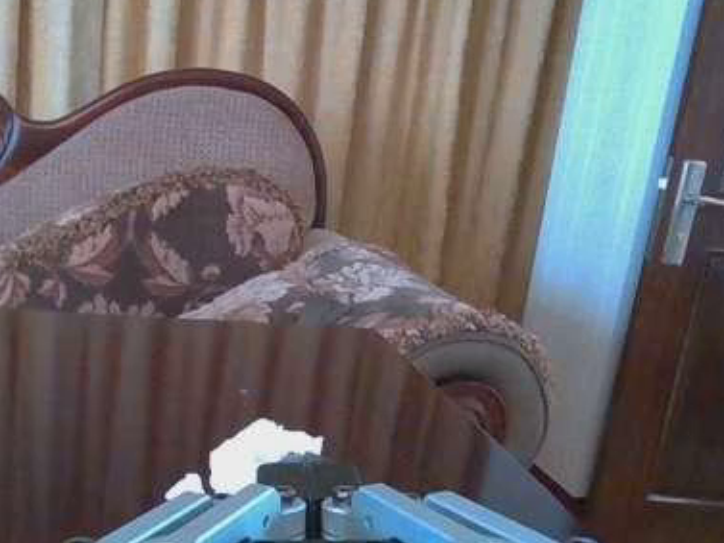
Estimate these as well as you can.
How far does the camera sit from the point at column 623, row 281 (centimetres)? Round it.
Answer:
194 cm
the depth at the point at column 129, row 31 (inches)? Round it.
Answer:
87 in
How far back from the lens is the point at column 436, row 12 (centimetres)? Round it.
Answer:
253 cm
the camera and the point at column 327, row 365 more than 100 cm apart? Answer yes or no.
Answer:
No
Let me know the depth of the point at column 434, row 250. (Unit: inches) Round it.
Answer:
102 in
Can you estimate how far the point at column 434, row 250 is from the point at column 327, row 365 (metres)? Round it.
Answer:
2.00 m
